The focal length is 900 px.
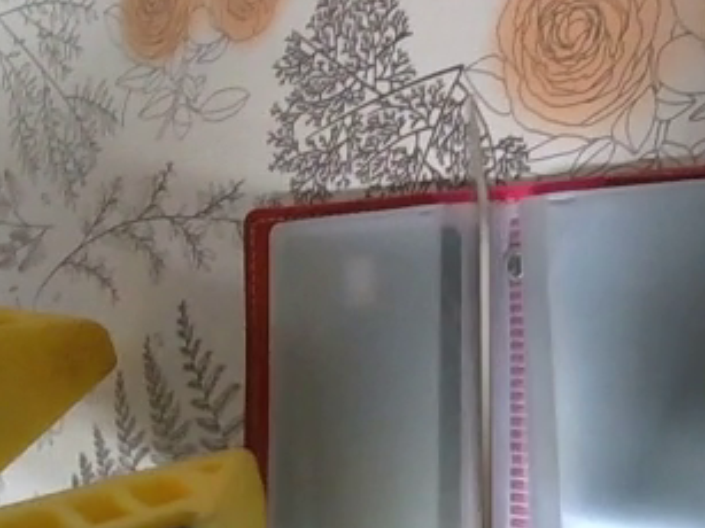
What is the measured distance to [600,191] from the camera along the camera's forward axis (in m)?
0.167

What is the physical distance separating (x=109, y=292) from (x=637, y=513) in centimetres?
18.3

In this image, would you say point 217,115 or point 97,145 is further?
point 97,145

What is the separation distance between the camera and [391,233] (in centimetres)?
19.9

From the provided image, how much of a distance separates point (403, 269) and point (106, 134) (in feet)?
0.447

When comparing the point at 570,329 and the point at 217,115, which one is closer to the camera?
the point at 570,329

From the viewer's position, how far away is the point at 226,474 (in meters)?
0.176

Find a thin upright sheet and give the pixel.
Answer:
(485, 350)

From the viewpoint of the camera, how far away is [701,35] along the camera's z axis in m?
0.154

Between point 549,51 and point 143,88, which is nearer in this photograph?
point 549,51

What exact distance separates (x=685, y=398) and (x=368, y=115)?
0.099 m

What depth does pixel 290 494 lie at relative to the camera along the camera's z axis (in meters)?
0.220

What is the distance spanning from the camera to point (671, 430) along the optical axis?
0.504 feet

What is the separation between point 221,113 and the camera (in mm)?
250

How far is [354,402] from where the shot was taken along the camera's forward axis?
0.668ft

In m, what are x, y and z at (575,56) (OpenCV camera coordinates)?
(0.044, -0.041, 0.172)

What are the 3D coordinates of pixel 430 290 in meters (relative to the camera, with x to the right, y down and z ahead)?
(0.017, 0.006, 0.190)

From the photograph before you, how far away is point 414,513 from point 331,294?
0.172 feet
